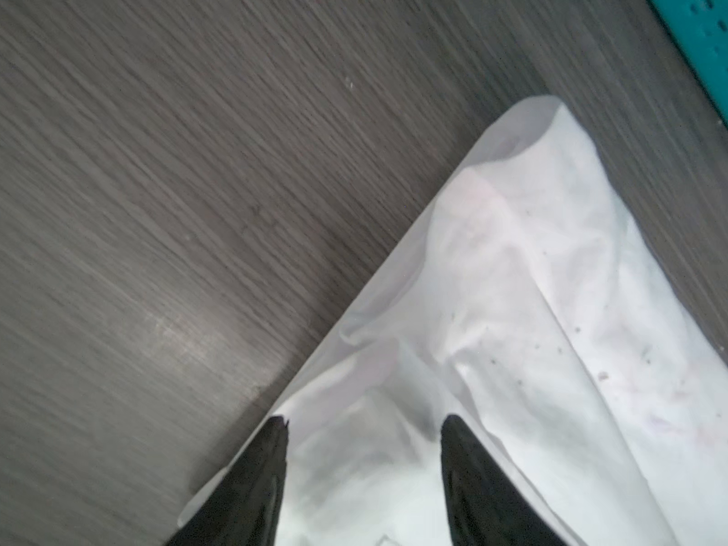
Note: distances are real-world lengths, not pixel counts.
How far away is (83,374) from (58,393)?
11 millimetres

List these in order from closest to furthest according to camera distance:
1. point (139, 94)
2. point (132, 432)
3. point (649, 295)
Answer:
point (139, 94)
point (132, 432)
point (649, 295)

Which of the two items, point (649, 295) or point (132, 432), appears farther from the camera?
point (649, 295)

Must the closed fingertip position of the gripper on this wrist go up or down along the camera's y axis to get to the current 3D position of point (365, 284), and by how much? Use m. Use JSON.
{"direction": "up", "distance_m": 0.044}

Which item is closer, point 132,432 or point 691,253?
point 132,432

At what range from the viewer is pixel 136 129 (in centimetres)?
10.5

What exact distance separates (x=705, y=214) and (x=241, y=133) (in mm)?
230

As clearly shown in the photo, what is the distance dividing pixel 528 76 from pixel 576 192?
0.051 meters

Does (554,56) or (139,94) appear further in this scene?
(554,56)

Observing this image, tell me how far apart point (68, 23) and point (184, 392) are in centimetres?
12.8

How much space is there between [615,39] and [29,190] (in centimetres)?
23.9

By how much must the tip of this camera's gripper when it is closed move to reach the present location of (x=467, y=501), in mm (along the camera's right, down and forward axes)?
(27, 3, -21)

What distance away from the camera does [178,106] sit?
106mm

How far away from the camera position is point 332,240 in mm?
126

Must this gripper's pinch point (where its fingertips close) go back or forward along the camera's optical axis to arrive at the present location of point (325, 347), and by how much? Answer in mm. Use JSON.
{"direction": "forward", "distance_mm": 35}

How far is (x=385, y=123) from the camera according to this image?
12.2cm

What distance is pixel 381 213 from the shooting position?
0.128 metres

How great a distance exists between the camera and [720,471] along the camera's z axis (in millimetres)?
177

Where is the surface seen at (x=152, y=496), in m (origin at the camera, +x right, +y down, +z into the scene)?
(-0.090, 0.089, 0.130)

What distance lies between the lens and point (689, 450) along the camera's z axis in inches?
6.65

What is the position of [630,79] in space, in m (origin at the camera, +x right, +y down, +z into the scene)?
(0.121, -0.082, 0.139)

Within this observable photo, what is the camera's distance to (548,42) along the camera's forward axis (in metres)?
0.129

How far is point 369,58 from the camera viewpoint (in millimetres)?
116

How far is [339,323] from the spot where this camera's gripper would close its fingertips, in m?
0.046

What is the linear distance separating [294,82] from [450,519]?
0.142 m

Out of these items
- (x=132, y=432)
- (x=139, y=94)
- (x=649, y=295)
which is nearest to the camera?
(x=139, y=94)

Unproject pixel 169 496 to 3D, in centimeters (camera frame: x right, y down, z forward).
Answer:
(-8.4, 8.9, 13.2)
